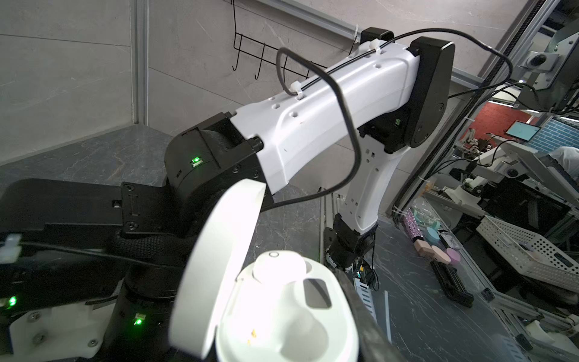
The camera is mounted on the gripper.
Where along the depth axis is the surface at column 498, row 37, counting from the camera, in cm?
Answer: 53.2 cm
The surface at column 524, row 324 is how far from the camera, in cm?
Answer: 55.6 cm
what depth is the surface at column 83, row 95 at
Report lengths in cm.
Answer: 56.0 cm
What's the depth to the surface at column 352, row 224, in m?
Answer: 0.404 m
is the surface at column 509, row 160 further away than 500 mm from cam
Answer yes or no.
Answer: Yes
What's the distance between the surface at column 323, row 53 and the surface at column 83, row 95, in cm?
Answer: 69.0 cm
